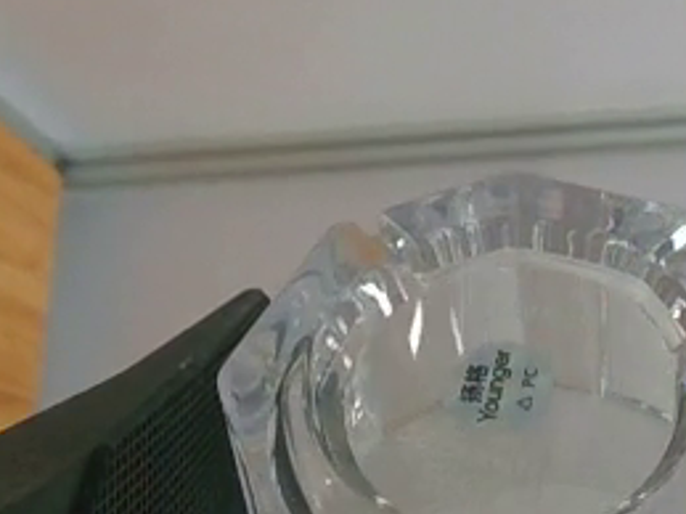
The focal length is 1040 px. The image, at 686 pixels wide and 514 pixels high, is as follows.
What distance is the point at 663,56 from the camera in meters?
0.785

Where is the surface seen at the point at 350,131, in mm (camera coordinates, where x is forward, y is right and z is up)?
(911, 9, 110)

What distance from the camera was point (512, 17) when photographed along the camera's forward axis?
28.92 inches

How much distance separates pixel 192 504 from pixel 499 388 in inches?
1.50

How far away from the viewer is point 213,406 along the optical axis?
122mm

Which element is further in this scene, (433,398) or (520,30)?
(520,30)

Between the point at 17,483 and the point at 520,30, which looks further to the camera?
the point at 520,30

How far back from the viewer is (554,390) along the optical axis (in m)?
0.126

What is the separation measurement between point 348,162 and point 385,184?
0.038 meters

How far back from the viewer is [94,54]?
795 mm

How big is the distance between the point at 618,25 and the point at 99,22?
371mm

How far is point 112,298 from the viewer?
3.093ft

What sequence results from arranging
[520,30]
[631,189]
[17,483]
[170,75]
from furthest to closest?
[631,189], [170,75], [520,30], [17,483]

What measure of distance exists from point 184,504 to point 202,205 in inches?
33.54

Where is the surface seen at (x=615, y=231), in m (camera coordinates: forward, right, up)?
(0.131, 0.035, 0.003)

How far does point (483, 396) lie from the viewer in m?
0.127

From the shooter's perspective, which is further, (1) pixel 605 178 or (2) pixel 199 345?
(1) pixel 605 178

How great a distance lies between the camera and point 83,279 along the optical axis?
0.956m

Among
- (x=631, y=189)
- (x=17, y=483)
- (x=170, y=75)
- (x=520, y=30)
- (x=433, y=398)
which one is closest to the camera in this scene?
(x=17, y=483)

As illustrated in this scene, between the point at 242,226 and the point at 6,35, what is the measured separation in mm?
262

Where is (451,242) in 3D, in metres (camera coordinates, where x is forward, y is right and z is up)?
(0.136, 0.014, 0.002)

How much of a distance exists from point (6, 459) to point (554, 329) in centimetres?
6.5

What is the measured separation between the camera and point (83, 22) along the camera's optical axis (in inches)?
29.48
